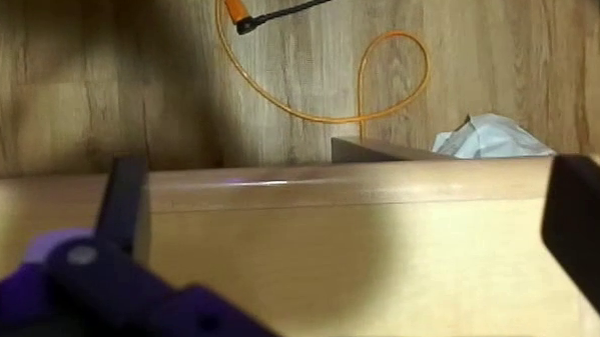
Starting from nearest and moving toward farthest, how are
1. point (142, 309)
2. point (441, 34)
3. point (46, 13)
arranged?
1. point (142, 309)
2. point (46, 13)
3. point (441, 34)

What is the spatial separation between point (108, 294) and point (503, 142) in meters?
1.176

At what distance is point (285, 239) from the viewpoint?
1.662 feet

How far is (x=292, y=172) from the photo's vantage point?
1.679 ft

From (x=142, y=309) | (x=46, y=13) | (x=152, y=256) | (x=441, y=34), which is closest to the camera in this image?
(x=142, y=309)

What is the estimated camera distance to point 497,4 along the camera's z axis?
1.304 meters

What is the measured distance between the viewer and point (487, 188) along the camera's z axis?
0.518m

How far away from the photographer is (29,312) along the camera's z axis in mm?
109

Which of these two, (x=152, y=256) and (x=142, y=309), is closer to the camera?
(x=142, y=309)

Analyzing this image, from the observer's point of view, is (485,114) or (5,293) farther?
(485,114)

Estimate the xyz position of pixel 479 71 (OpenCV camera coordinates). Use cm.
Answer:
(30.8, -17.1, 131.1)

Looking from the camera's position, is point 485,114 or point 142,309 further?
point 485,114

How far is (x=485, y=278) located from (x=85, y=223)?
27.3cm

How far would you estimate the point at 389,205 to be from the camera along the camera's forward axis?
0.512 meters

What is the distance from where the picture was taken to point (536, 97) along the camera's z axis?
1326 mm

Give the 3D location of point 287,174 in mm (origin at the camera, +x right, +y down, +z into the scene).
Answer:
(-9, 4, 510)

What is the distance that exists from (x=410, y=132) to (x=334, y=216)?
0.822 metres

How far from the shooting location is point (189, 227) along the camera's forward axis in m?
0.499

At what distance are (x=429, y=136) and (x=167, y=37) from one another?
1.594 ft

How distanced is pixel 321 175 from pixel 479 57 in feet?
2.863

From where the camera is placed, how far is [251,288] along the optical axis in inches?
19.99

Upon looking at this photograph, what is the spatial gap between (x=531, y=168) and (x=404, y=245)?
0.102 m

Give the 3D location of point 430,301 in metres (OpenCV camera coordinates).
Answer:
(0.087, 0.090, 0.520)
